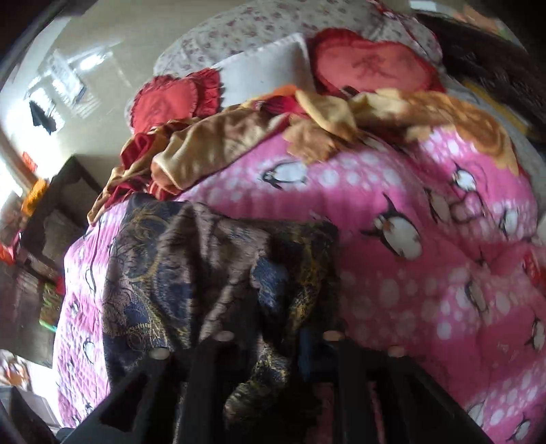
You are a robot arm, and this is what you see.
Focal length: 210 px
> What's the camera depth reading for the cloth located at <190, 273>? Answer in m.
0.131
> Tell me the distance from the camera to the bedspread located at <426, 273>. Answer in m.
0.136
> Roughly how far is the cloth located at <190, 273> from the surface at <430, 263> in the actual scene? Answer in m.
0.181
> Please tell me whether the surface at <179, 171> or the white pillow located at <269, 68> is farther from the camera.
white pillow located at <269, 68>
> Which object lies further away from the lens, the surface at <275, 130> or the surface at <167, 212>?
surface at <275, 130>
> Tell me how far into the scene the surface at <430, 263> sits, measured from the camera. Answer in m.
0.136
